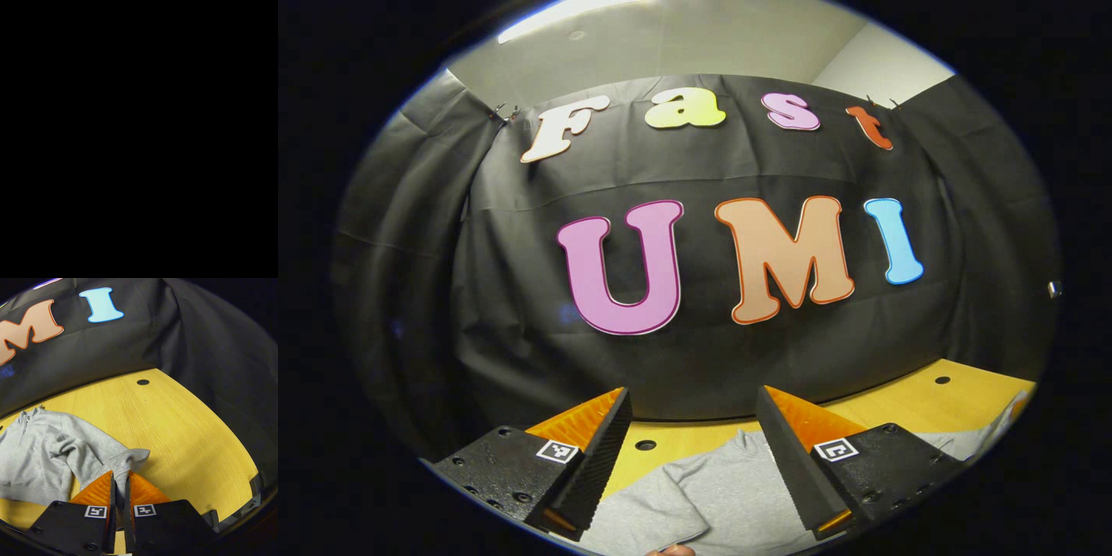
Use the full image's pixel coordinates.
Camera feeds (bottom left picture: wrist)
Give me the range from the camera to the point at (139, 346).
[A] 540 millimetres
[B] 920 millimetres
[A] 540 millimetres
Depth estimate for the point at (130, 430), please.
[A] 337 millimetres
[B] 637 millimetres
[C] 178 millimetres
[A] 337 millimetres
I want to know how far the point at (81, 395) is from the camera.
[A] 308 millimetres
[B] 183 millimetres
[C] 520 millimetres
[C] 520 millimetres
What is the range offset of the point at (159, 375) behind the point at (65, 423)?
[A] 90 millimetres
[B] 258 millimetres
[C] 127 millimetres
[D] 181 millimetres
[B] 258 millimetres
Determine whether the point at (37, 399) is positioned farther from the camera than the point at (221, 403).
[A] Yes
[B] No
[B] No
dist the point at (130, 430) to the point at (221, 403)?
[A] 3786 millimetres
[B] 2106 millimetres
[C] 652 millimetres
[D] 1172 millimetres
[C] 652 millimetres
